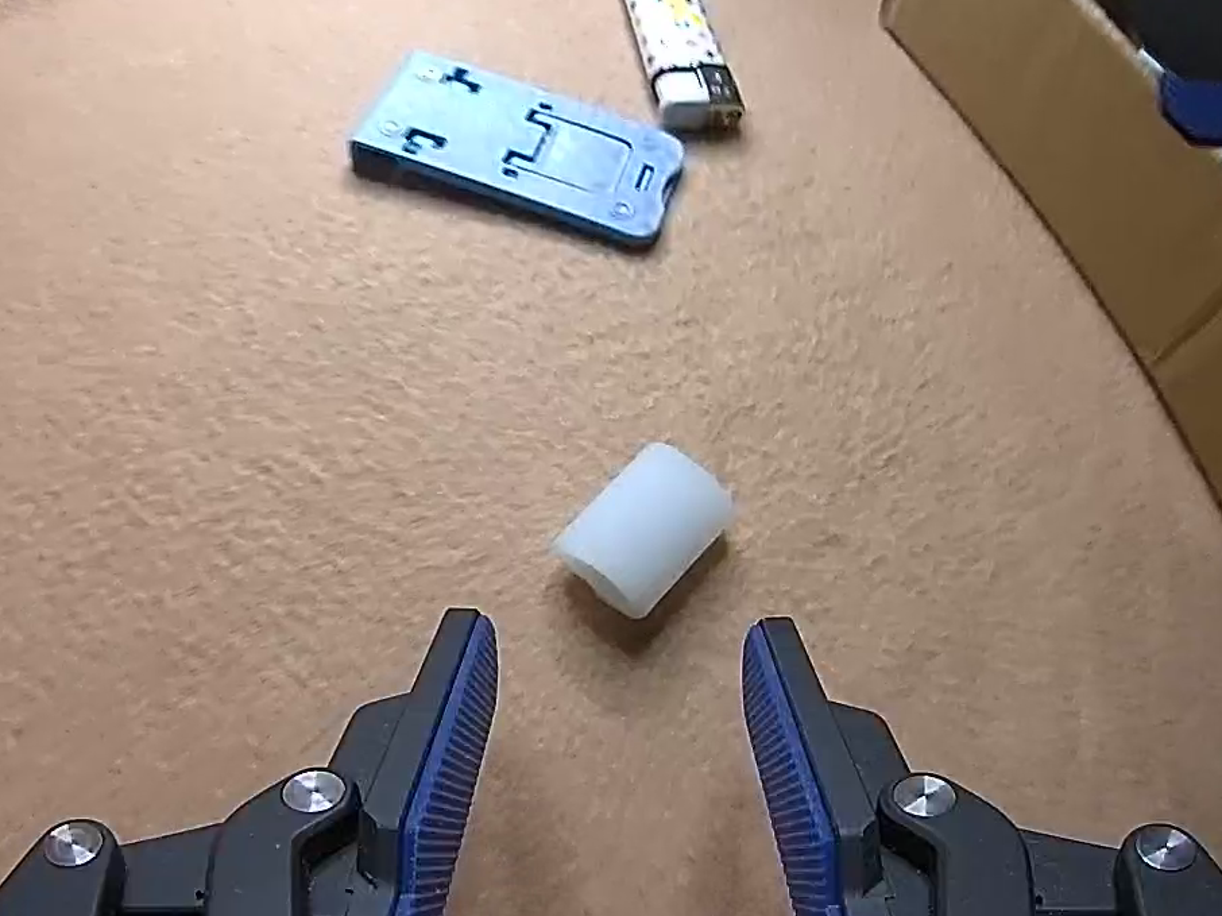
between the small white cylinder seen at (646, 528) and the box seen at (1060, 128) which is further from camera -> The box
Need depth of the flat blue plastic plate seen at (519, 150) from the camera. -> 19.2 centimetres
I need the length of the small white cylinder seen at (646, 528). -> 3.1 centimetres
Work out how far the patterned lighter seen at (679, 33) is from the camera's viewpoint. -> 21.9 centimetres
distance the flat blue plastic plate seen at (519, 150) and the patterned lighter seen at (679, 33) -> 6.6 centimetres
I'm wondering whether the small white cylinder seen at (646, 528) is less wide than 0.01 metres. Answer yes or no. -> No
